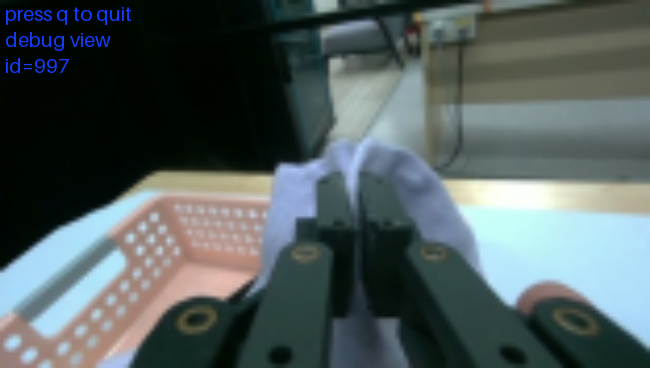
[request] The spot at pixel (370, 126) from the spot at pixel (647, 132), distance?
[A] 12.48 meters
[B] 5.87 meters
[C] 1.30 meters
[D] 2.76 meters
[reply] C
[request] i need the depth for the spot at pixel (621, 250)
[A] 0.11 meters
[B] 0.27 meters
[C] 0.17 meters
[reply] B
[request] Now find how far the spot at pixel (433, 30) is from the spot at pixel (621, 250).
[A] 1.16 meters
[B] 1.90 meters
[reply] A
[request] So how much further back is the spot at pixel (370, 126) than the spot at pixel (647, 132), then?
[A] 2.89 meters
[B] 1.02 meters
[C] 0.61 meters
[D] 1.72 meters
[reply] C
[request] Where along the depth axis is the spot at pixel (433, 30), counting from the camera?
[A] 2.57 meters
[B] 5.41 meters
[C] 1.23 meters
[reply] C
